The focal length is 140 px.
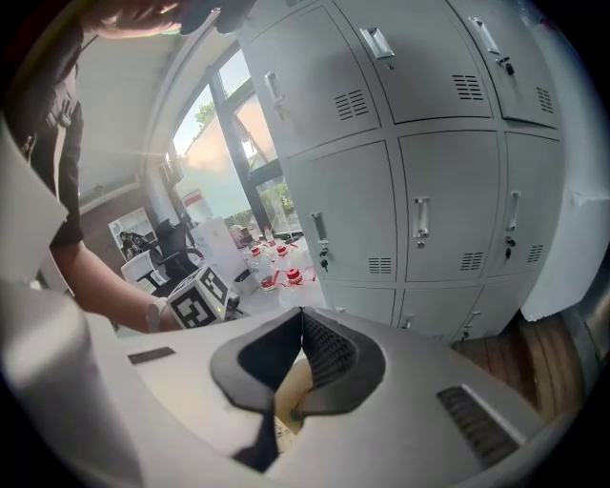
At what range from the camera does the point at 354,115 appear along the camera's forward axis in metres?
0.27

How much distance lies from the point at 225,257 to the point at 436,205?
164.1 centimetres

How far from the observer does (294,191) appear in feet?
1.43

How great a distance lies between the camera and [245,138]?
1.29 meters

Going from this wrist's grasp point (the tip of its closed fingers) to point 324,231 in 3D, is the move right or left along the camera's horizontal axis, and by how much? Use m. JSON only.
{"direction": "right", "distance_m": 0.069}

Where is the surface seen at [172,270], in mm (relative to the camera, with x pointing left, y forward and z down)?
(1275, 1073, 285)

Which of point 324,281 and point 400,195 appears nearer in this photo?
point 400,195

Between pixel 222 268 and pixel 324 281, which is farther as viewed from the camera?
pixel 222 268

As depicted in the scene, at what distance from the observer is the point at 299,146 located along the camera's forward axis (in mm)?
357

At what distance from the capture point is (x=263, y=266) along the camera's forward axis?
3.832 feet

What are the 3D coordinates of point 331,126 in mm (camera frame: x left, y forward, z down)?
(-65, 299, -284)

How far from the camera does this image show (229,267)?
56.41 inches

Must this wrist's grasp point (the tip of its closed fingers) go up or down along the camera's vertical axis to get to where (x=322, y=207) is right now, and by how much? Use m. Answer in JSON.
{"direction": "up", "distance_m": 0.152}

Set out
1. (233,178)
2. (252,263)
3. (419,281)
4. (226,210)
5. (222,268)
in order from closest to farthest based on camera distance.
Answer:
1. (419,281)
2. (252,263)
3. (222,268)
4. (233,178)
5. (226,210)

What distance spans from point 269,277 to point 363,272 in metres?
0.89

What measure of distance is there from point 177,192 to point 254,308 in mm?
1406

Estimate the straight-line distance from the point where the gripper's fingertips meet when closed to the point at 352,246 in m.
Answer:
0.37

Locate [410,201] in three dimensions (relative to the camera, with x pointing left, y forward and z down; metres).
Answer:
(-0.262, 0.306, -0.097)

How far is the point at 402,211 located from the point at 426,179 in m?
0.10

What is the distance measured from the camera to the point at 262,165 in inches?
48.43

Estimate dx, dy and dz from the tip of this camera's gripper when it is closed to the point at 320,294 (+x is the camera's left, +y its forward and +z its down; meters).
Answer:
(-0.083, 0.571, 0.215)

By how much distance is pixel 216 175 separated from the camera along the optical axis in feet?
5.43

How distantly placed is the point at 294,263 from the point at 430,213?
0.77 meters

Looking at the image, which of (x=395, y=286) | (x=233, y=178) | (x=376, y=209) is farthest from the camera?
(x=233, y=178)

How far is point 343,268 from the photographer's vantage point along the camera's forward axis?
49.7 cm

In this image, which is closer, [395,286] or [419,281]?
[419,281]

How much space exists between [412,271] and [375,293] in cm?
16.2
